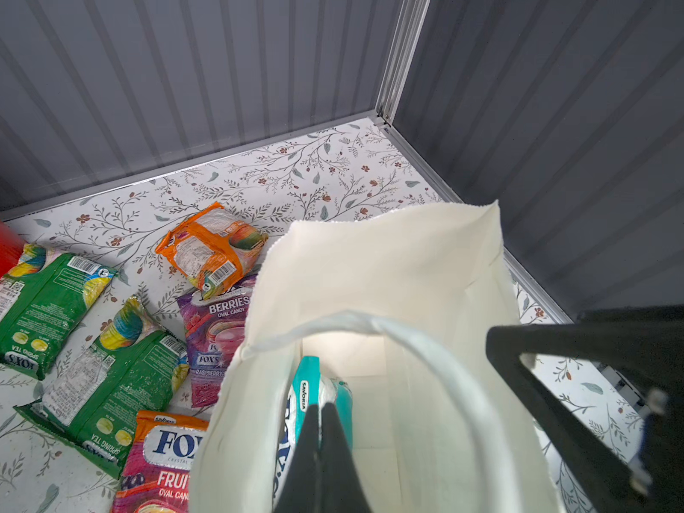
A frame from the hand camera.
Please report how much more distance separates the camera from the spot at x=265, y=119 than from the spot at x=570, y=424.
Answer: around 0.492 meters
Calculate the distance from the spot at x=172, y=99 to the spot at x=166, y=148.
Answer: around 0.094 meters
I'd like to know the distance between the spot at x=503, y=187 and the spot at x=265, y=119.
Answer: around 0.492 meters
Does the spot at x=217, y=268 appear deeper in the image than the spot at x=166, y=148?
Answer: no
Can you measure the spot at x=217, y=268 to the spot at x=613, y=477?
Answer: around 0.391 meters
